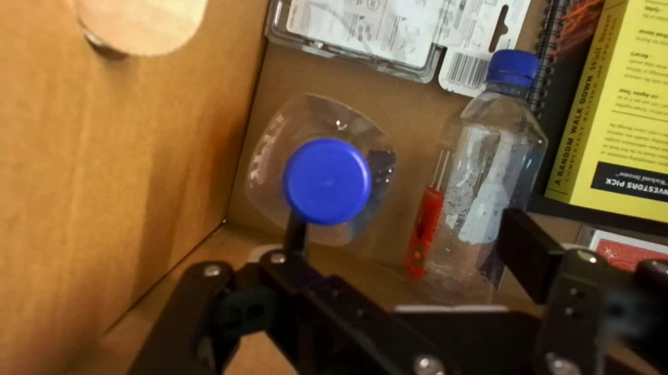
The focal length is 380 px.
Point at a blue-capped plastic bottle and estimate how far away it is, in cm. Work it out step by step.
Location: (492, 145)
Endpoints: (440, 299), (523, 51)
Apparent size = sqrt((523 - 440)**2 + (299 - 51)**2) = 262 px
Physical size ~ 17.8 cm
Distance from the camera = focal length * physical size / apparent size = 380 * 17.8 / 262 = 25.8 cm
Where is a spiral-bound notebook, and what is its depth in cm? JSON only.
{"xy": [553, 78], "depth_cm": 28.8}
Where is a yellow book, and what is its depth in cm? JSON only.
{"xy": [608, 177], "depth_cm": 27.0}
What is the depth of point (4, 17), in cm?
7.1
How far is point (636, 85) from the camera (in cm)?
26.0
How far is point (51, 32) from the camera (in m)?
0.083
